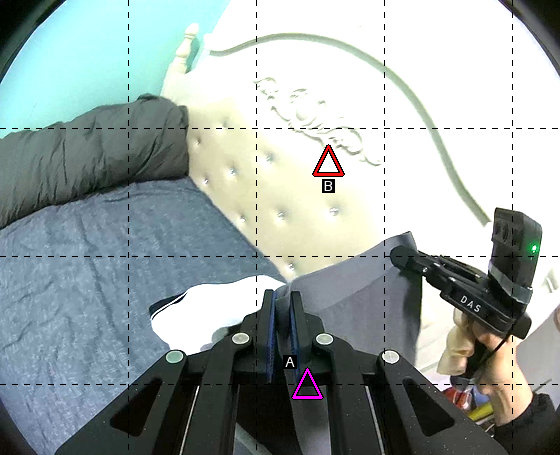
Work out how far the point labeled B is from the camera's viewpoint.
41.5 centimetres
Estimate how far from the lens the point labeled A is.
6.9 centimetres
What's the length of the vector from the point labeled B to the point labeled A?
41.7 centimetres
